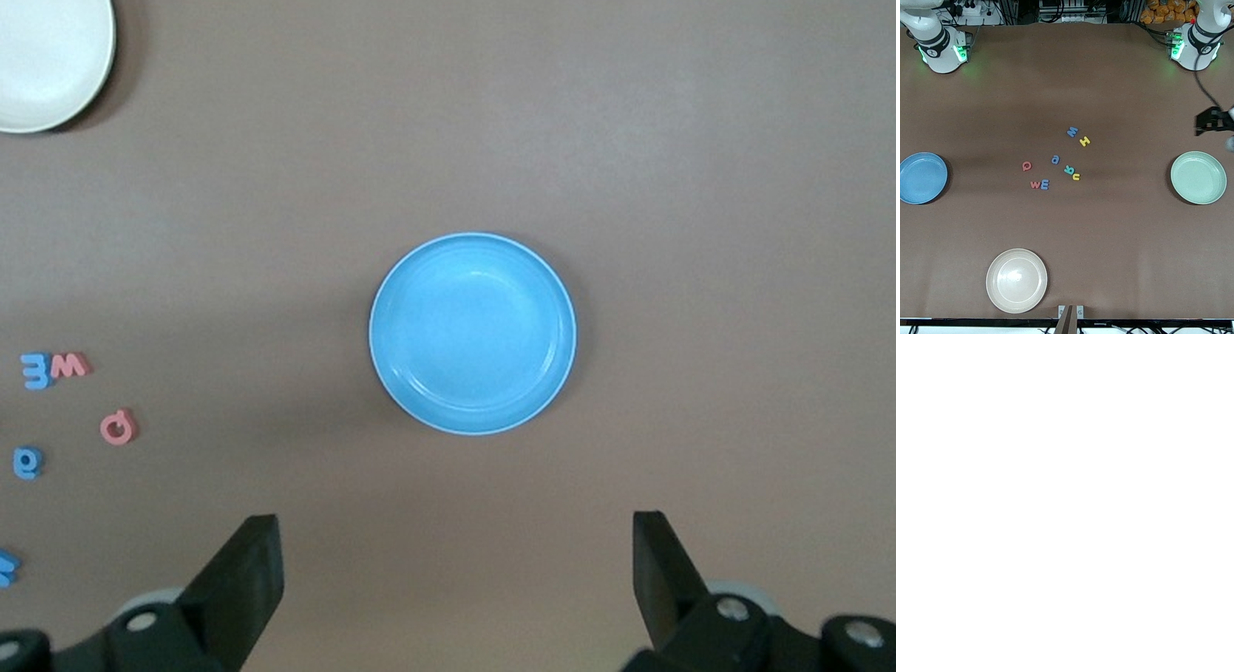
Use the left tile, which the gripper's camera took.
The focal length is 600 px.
Can you confirm the jaws are lined up with the blue plate located at (473, 332) to within 4.3 centimeters? yes
What is the depth gap between the gripper fingertips and the blue plate located at (473, 332), along the approach direction only (cm)? Tell me briefly. The blue plate located at (473, 332): 42.8 centimeters.
